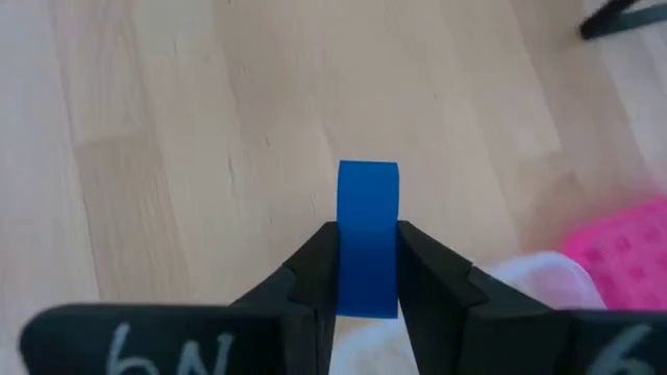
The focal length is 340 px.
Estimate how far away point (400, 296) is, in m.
0.10
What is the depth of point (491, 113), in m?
0.21
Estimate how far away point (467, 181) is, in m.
0.20
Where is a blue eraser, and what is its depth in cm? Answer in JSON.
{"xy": [367, 204], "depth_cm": 10.3}
